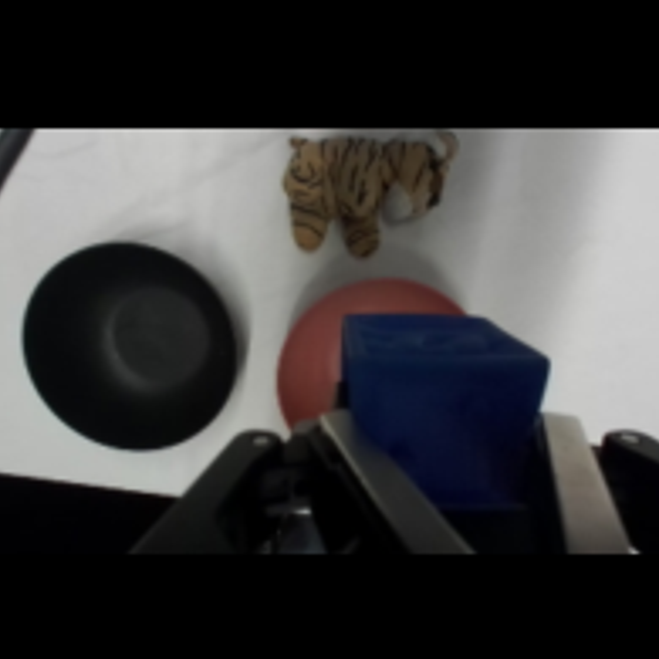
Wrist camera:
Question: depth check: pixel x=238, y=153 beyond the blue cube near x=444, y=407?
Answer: yes

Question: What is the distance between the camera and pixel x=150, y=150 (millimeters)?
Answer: 361 millimeters

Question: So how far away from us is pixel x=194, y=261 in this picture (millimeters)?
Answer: 377 millimeters

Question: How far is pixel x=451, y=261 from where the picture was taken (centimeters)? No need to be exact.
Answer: 38 centimeters

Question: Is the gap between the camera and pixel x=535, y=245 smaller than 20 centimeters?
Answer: no

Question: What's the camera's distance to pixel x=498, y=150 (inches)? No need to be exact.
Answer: 14 inches

